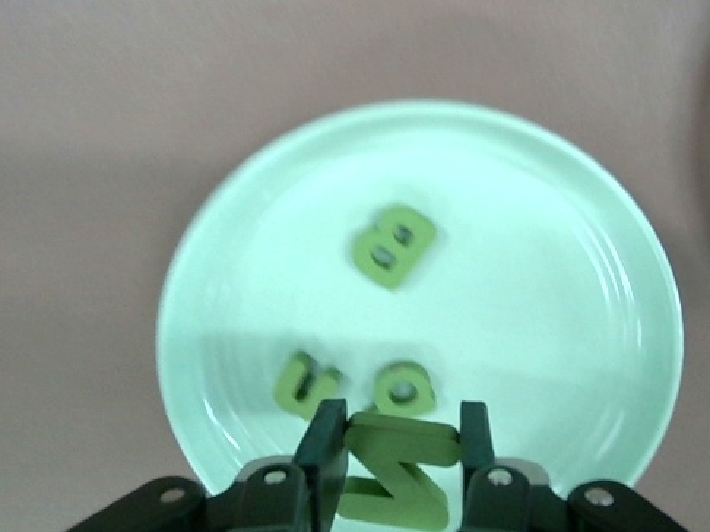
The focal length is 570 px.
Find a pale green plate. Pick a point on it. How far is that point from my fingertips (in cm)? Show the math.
Where the fingertips would meet: pixel (401, 454), depth: about 16.4 cm
Pale green plate: pixel (538, 310), depth: about 23.3 cm
Ahead = object depth - fingertip depth = 23.3 - 16.4 = 6.9 cm
Right of the fingertips: about 5.2 cm
Down from the fingertips: about -3.3 cm
Distance = sqrt(ahead^2 + right^2 + down^2) = sqrt(6.9^2 + 5.2^2 + (-3.3)^2) = 9.2 cm
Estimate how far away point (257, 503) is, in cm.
10.8
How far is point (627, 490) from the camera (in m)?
0.111
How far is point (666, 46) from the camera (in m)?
0.214
